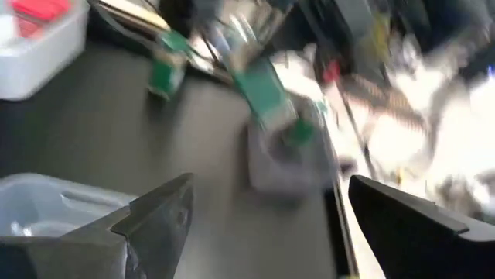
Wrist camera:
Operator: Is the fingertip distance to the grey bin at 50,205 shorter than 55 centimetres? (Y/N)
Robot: Y
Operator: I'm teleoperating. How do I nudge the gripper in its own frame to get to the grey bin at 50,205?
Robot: left by 20.5 centimetres, down by 8.7 centimetres and forward by 10.7 centimetres
